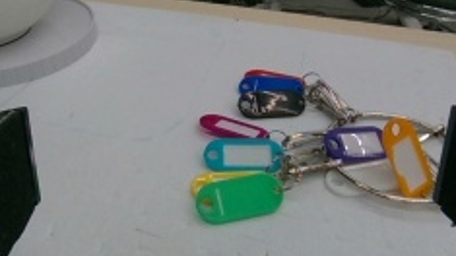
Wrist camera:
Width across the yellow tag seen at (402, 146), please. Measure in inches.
0.7
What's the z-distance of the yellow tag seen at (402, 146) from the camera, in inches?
8.9
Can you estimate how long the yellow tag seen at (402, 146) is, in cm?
4.5
